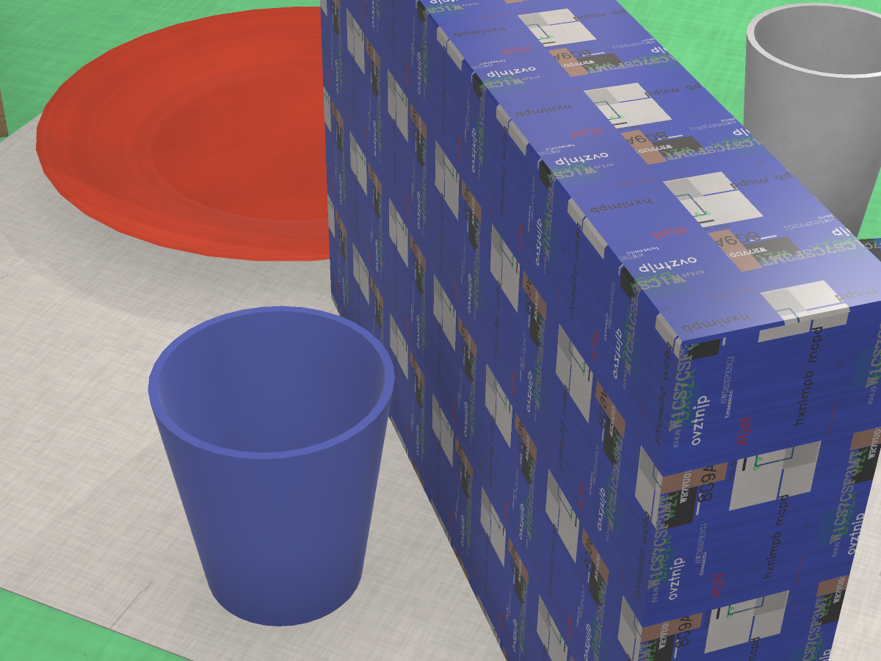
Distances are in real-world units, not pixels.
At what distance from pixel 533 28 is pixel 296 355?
0.146 metres

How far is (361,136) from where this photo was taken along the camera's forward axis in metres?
0.561

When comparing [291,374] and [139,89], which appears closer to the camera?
[291,374]

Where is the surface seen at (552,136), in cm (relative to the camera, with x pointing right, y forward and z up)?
(2.9, 39.6, 5.1)

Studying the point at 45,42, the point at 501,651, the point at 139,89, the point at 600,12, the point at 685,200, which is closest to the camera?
the point at 685,200

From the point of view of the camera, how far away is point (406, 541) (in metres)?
0.549

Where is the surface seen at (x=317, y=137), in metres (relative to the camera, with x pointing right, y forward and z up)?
(-0.063, 0.776, 0.099)

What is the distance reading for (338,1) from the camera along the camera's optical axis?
0.558 meters

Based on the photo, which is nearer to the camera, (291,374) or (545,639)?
(545,639)

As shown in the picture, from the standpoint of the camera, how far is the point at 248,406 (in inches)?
20.87

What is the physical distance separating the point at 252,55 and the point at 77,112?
11.2 centimetres

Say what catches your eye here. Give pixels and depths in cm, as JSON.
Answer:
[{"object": "cup", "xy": [276, 504], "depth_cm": 47.0}]

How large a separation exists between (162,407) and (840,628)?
0.790 feet

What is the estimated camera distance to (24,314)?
657 millimetres

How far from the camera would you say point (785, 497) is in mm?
366

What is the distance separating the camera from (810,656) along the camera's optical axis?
409 millimetres

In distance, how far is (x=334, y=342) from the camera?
515 mm

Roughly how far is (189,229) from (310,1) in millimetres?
279
